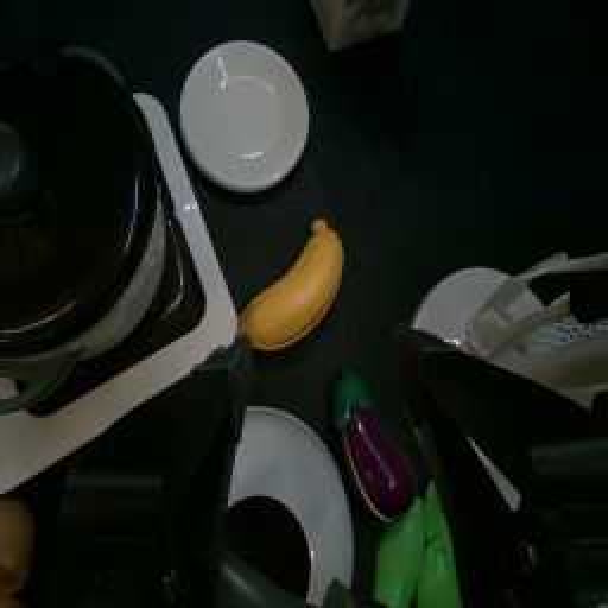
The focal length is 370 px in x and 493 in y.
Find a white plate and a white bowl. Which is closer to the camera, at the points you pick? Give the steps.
White plate: at (283, 478), depth ≈ 24.5 cm
White bowl: at (248, 112), depth ≈ 30.1 cm
Comparison: 24.5 < 30.1
Closer to the camera: white plate
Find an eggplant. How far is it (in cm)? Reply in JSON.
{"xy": [381, 454], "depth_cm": 23.4}
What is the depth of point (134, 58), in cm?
30.2
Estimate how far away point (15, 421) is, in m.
0.215
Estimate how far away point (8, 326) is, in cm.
15.1
